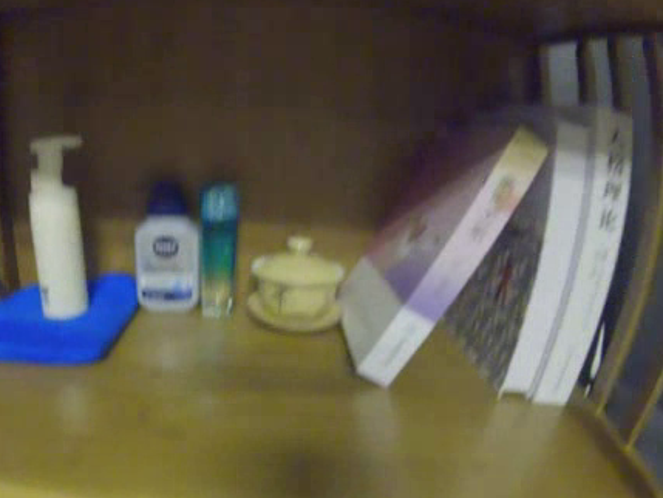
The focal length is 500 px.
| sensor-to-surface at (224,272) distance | 45.6cm |
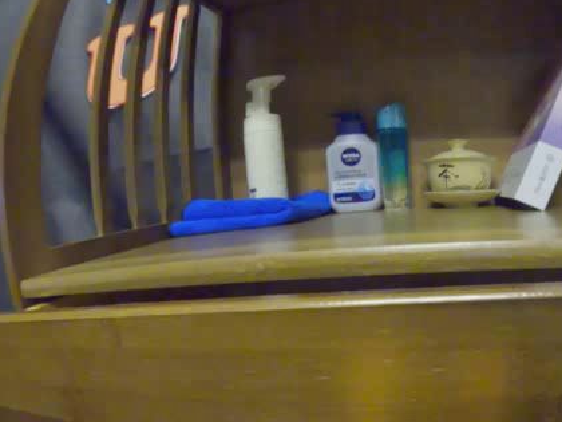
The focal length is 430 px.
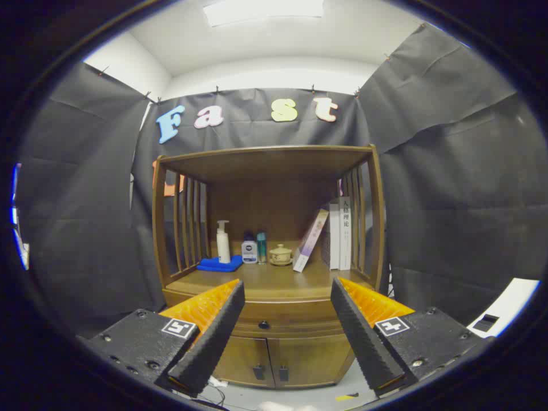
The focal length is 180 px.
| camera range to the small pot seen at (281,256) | 64.4cm |
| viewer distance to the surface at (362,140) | 118.7cm |
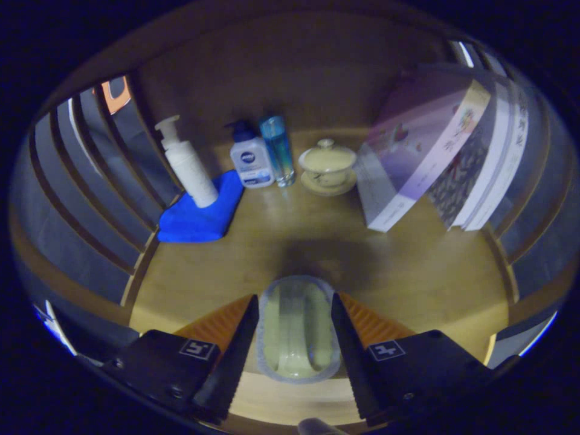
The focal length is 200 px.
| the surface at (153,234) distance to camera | 27.5cm |
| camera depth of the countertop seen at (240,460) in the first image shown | 25.1cm |
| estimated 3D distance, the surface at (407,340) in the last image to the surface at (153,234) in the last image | 36.5cm |
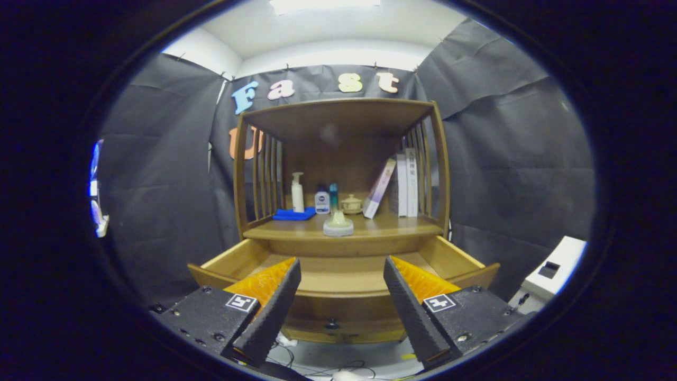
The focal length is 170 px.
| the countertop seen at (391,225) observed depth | 47.1cm |
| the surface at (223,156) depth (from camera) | 100.8cm |
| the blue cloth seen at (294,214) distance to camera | 60.1cm |
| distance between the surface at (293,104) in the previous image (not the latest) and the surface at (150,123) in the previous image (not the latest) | 25.9cm |
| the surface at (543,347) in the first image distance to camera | 36.4cm |
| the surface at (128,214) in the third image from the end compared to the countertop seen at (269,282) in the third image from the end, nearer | The countertop seen at (269,282) in the third image from the end |
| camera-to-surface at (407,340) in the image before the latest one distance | 6.0cm |
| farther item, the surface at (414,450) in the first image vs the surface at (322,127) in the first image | The surface at (322,127) in the first image |
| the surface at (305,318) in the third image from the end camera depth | 35.1cm |
